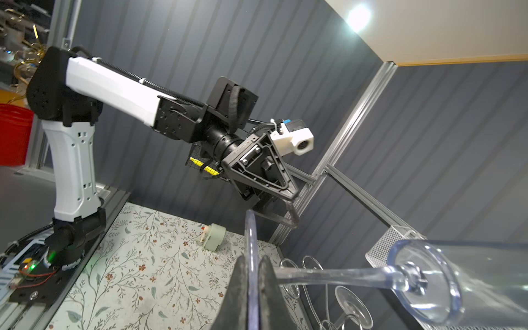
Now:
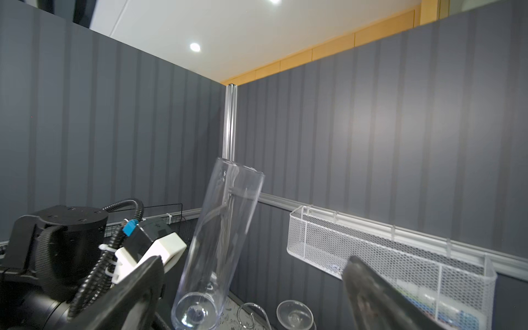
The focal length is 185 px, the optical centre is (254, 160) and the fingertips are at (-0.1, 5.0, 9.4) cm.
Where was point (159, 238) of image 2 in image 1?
[300, 129]
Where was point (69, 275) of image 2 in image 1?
[238, 123]
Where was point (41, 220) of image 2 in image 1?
[232, 81]
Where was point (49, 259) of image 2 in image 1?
[236, 103]
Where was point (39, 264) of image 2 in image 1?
[231, 105]
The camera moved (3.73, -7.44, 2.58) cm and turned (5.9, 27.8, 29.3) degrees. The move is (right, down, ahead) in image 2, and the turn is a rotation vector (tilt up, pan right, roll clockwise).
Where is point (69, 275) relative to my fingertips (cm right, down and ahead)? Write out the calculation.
In image 1: (238, 123)
Lens distortion: small, but non-square pixels can throw off triangulation
Estimated depth: about 18.9 cm
Right of the camera: about -18.9 cm
Down from the camera: about 11.1 cm
From the fingertips = (right, down, depth) - fingertips = (-18.9, 11.1, 18.9) - (-0.1, 5.0, 9.4) = (-18.8, 6.1, 9.5) cm
Would the fingertips close on that exact spot? no
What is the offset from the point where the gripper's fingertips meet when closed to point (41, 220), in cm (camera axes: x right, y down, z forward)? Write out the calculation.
In image 1: (232, 81)
Lens distortion: small, but non-square pixels can throw off triangulation
Estimated depth: about 18.4 cm
Right of the camera: about -21.3 cm
Down from the camera: about 5.6 cm
From the fingertips = (right, down, depth) - fingertips = (-21.3, 5.6, 18.4) - (-0.1, 5.0, 9.4) = (-21.2, 0.6, 9.0) cm
Would the fingertips close on that exact spot? no
